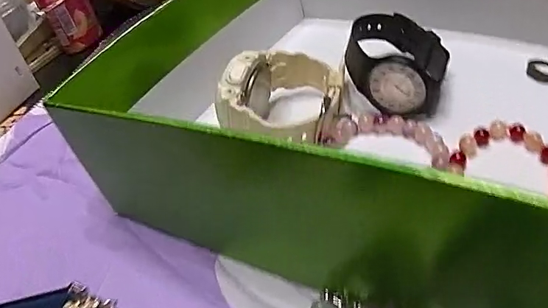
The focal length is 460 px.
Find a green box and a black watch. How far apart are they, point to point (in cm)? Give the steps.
Green box: pixel (527, 275), depth ≈ 10.2 cm
Black watch: pixel (398, 79), depth ≈ 20.4 cm
Difference across the image ≈ 8.1 cm
Depth difference = 20.4 − 10.2 = 10.2 cm
Total distance = √(difference across the image² + depth difference²) = √(8.1² + 10.2²) = 13.0 cm
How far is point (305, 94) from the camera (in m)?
0.25
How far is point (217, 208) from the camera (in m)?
0.15
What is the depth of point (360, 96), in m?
0.23
